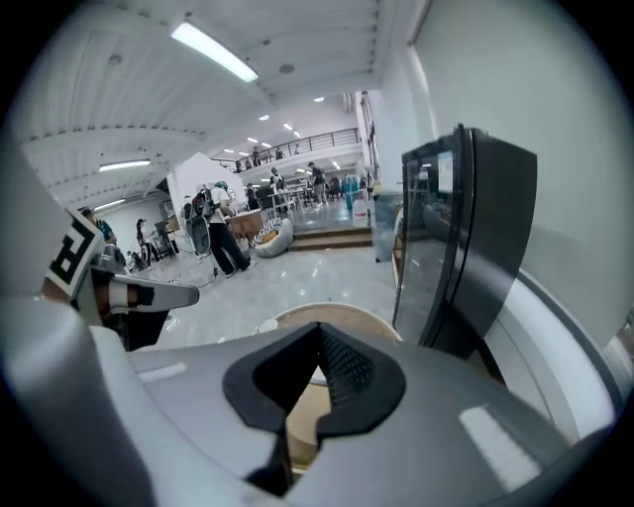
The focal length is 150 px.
Operator: Which is nearer in depth, point (x=374, y=236) or point (x=353, y=322)?
(A) point (x=353, y=322)
(B) point (x=374, y=236)
Robot: (A)
Operator: I need the actual distance from point (x=385, y=153) to the table @ (x=347, y=320), not the on-screen one.
(A) 10.2 feet
(B) 22.6 feet
(C) 15.2 feet
Robot: (A)
Operator: Using depth, how far is point (x=323, y=259) from point (x=258, y=228)?
(A) 17.1 feet
(B) 9.9 feet
(C) 5.7 feet
Robot: (C)
Operator: Is point (x=258, y=228) set back farther from the camera than the table @ (x=347, y=320)?
(A) No
(B) Yes
Robot: (B)
Operator: Between point (x=385, y=153) and point (x=366, y=313), which is nearer the lens?
(A) point (x=385, y=153)
(B) point (x=366, y=313)
Robot: (B)
Operator: From where this photo was taken, how far away is point (x=288, y=223)?
(A) 4.3 feet
(B) 9.0 feet
(C) 6.2 feet
Robot: (B)
Operator: distance camera point (x=323, y=259)
(A) 30.5 feet
(B) 18.6 feet
(C) 6.9 feet
(D) 11.3 feet
Robot: (C)
